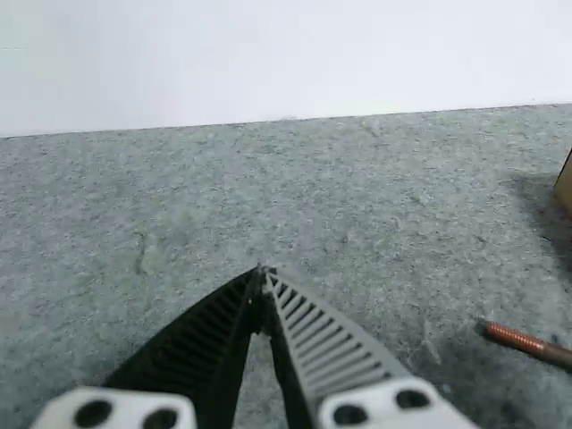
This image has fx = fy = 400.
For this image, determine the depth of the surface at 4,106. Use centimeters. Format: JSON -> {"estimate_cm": 43.5}
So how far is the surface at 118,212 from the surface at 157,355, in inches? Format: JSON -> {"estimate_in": 10.7}
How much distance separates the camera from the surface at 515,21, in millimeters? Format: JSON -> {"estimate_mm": 417}
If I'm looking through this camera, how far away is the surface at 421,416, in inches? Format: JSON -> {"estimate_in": 2.8}
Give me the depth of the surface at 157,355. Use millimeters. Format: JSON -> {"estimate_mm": 90}
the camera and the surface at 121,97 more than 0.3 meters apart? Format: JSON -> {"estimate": true}
